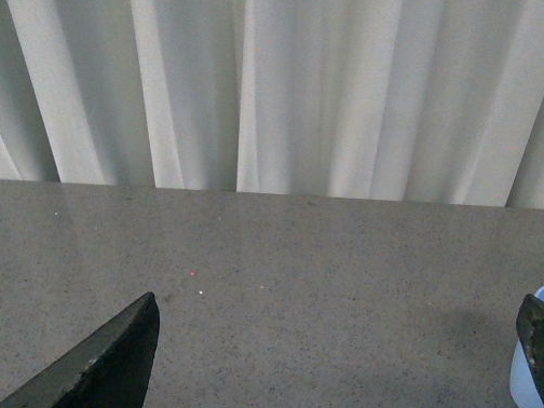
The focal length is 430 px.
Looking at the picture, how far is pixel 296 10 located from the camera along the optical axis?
54.4cm

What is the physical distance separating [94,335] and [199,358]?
1.147ft

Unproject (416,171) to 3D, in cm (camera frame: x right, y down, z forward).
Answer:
(22.4, -5.1, 66.1)

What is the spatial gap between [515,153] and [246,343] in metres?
0.47

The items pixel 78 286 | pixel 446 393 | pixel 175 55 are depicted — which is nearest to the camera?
pixel 446 393

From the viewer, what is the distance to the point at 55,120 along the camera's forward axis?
64.6 cm

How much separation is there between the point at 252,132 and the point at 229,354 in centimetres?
32.5

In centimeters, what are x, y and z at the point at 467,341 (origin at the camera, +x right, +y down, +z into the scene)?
(20.1, 14.1, 42.6)

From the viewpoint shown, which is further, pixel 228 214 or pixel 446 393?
pixel 228 214

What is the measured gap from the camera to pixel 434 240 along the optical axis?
0.58 meters

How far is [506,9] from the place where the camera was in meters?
0.52

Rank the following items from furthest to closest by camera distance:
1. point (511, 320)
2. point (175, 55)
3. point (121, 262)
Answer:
1. point (175, 55)
2. point (121, 262)
3. point (511, 320)

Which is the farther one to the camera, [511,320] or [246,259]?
[246,259]

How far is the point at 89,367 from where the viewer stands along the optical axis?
0.07 metres

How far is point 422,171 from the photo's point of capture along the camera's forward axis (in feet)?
2.17

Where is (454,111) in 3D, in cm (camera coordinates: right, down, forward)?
(26.2, -13.2, 60.5)

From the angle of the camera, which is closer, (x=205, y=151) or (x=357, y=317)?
(x=357, y=317)

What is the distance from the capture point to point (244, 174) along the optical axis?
0.68m

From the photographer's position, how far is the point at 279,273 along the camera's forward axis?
1.707 feet

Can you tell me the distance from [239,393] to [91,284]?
0.23 metres

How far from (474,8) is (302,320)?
433mm

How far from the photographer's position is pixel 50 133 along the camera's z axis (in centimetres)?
66.1

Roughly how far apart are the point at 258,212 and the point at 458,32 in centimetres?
36.1
